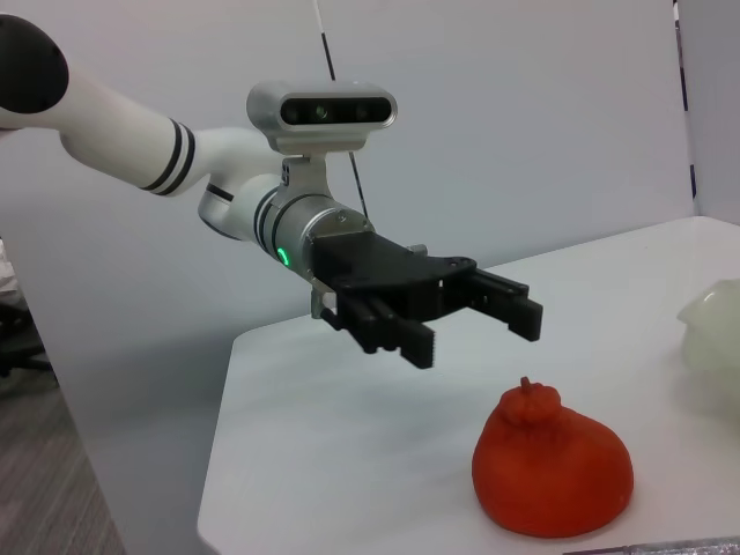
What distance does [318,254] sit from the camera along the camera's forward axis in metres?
0.43

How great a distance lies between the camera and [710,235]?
2.680 ft

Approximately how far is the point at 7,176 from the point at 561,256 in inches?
25.61

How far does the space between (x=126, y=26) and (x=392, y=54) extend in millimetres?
297

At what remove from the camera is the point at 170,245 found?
2.710ft

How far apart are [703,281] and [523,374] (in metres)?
0.24

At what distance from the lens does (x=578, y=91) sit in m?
0.85

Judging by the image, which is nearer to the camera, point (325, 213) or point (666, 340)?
point (325, 213)

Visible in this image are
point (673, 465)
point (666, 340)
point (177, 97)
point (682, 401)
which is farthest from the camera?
point (177, 97)

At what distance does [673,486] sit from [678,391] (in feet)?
0.38

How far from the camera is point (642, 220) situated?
0.90 metres

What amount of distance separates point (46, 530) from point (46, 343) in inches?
45.75

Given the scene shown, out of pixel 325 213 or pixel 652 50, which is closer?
pixel 325 213

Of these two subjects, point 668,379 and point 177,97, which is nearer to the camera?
point 668,379

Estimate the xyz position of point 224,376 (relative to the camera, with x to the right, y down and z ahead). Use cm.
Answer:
(-19.1, 12.2, 87.6)

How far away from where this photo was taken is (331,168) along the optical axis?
0.85 metres

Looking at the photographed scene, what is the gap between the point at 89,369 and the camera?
0.85 m

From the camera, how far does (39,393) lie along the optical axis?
269.8 cm

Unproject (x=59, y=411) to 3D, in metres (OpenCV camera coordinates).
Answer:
(-1.118, 0.464, 2.484)

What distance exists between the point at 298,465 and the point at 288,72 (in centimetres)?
47.9

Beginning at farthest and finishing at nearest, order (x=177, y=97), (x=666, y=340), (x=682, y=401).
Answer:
(x=177, y=97) → (x=666, y=340) → (x=682, y=401)

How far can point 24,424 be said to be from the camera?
2.44 m

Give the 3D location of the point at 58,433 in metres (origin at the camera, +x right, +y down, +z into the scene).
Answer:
(-1.044, 0.503, 2.311)
